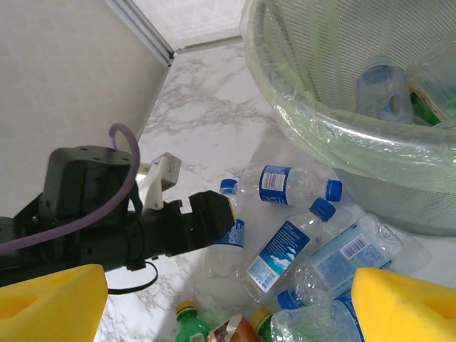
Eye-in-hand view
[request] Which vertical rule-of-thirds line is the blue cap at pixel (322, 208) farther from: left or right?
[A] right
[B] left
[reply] B
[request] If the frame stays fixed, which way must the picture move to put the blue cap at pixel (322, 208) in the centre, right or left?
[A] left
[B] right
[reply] A
